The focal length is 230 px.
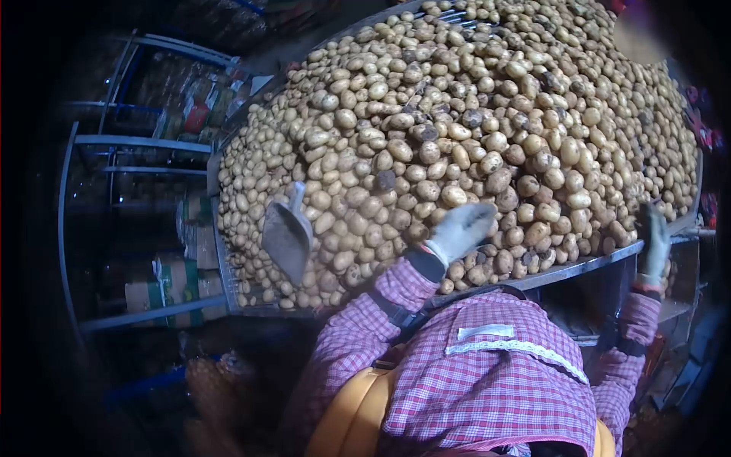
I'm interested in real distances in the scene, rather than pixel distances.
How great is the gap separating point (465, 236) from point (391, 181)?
22.4 cm

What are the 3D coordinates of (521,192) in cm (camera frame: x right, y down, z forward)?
(30.8, -9.1, 43.0)

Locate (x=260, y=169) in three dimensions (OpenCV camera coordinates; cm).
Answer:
(-39.4, -21.5, 68.7)

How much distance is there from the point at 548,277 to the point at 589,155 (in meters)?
0.297

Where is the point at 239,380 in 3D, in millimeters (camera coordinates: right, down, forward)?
(-813, 857, 991)

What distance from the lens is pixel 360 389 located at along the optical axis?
19.8 cm

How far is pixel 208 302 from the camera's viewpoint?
115.7 cm

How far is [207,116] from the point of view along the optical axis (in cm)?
166.2

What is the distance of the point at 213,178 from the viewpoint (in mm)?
964

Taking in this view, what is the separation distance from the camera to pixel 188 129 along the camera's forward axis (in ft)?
5.124

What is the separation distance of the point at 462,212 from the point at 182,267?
4.949 ft

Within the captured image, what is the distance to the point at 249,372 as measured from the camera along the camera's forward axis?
3.542ft

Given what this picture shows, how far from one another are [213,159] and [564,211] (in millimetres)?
1439

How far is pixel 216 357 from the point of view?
1.038 metres

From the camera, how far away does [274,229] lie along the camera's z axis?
2.169ft

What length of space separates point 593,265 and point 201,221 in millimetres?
1831

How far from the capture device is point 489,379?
16.4cm

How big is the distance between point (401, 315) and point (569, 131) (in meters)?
0.573
